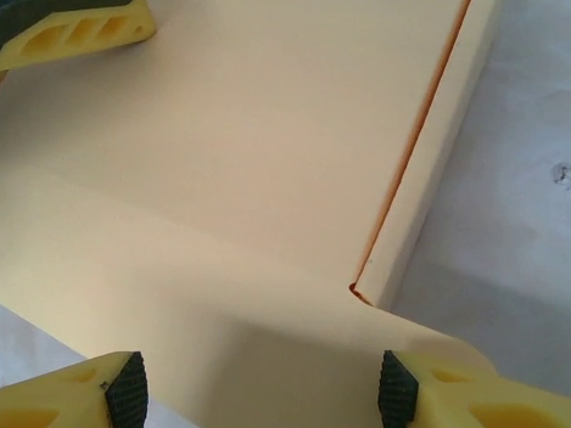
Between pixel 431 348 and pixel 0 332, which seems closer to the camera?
pixel 431 348

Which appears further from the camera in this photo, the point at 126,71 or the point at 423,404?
the point at 126,71

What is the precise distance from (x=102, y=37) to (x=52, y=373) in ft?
0.284

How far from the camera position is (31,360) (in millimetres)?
166

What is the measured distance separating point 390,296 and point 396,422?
3.0cm

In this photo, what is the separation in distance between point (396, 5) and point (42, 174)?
0.360 feet

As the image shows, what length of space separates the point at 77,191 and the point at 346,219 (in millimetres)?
76

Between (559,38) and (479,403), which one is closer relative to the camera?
(479,403)

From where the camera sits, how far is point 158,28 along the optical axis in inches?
5.52

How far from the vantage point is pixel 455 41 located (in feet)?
0.367

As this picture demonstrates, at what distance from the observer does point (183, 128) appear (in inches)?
4.93

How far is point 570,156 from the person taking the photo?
0.455 feet

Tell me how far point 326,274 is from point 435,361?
27mm

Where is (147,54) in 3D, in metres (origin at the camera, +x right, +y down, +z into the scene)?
(-0.041, -0.048, 0.138)

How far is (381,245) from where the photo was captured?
101 millimetres

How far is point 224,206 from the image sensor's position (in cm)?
11.5

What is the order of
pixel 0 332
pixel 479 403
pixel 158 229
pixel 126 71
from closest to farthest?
pixel 479 403
pixel 158 229
pixel 126 71
pixel 0 332

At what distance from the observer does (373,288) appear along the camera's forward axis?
99 mm

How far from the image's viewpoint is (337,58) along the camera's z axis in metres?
0.119

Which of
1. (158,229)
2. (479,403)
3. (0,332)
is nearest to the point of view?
(479,403)

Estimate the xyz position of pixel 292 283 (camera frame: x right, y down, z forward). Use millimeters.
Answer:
(1, 15, 104)

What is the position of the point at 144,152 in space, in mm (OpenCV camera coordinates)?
(-38, -17, 127)
